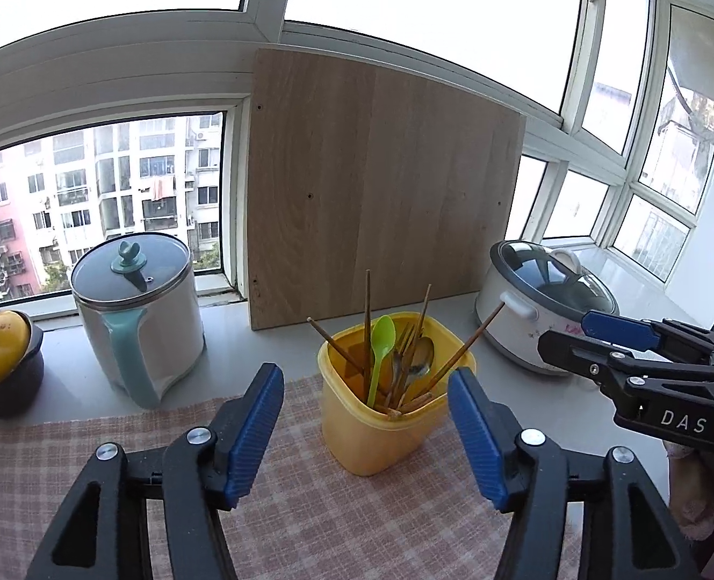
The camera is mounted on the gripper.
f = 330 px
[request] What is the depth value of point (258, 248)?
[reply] approx. 17.6 inches
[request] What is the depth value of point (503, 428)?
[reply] approx. 3.3 inches
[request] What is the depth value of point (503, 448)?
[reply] approx. 2.9 inches
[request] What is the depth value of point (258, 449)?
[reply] approx. 3.4 inches
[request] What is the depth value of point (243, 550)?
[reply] approx. 9.1 inches
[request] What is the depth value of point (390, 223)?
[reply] approx. 21.0 inches
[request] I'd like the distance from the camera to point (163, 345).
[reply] approx. 13.0 inches
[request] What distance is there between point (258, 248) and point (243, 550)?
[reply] approx. 14.9 inches
